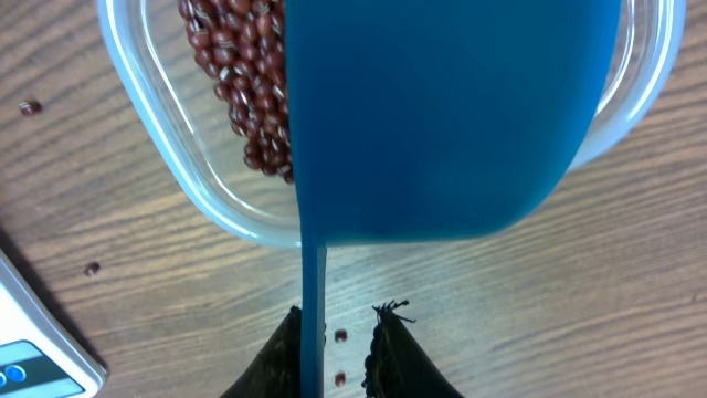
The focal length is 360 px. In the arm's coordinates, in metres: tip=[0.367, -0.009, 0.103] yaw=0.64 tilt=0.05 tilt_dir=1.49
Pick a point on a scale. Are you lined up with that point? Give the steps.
Scale: at (32, 355)
Where the gripper would land: (344, 185)
Error right in the image ≈ -0.186 m
Error up in the image ≈ -0.099 m
Image right, in the arm's axes = (cos(yaw), sin(yaw)) = (cos(0.64), sin(0.64)) = (0.802, 0.597)
Image up, in the arm's axes = (-sin(yaw), cos(yaw)) = (-0.597, 0.802)
Move = error right * image right + error up * image up = -0.186 * (0.802, 0.597) + (-0.099) * (-0.597, 0.802) = (-0.090, -0.190) m
New position = tip + move = (0.367, -0.009) + (-0.090, -0.190) = (0.277, -0.199) m
Length of the move = sqrt((-0.090)^2 + (-0.190)^2) = 0.210 m
Lined up (within 0.02 m)? 0.210 >= 0.02, so no
